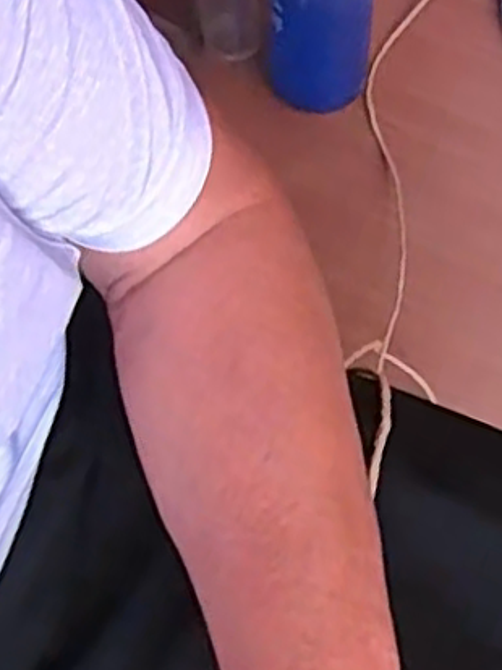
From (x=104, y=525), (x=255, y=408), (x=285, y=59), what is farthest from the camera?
(x=285, y=59)

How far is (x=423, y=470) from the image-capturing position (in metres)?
0.429

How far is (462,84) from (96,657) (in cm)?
78.1

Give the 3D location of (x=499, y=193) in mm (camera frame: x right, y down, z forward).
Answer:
(263, -149, 995)

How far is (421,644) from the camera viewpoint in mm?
397

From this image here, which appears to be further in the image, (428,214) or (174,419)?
(428,214)

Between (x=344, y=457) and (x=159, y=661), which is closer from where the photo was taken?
(x=344, y=457)

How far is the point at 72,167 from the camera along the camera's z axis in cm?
30.1

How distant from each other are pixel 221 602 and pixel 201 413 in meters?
0.061

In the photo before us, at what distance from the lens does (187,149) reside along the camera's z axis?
0.333 metres

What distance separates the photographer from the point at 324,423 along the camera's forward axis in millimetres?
337

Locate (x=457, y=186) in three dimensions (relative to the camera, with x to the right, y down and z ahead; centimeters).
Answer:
(21.8, -15.6, 100.0)

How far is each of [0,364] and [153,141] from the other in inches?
3.43

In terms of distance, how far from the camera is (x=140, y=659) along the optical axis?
0.432 meters

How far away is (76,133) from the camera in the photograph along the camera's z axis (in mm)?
297

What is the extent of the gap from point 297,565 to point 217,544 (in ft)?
0.094

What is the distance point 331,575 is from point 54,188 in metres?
0.151

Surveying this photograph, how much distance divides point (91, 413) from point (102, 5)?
0.618ft

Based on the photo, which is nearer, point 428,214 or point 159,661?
point 159,661

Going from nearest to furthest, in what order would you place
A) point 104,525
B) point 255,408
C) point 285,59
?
point 255,408, point 104,525, point 285,59

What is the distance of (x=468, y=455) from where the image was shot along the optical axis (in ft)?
1.466

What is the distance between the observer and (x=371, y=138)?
3.291 feet

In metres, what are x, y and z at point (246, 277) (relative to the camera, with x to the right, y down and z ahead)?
(-0.001, -0.020, 0.336)
